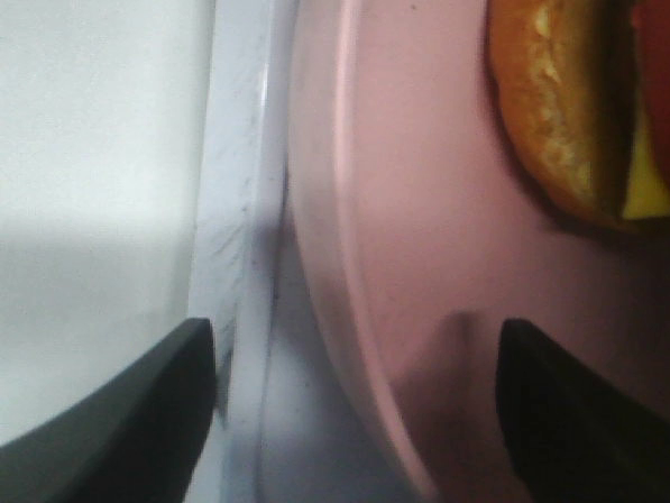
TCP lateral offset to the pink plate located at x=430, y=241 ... right 2 centimeters
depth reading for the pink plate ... 14 centimeters
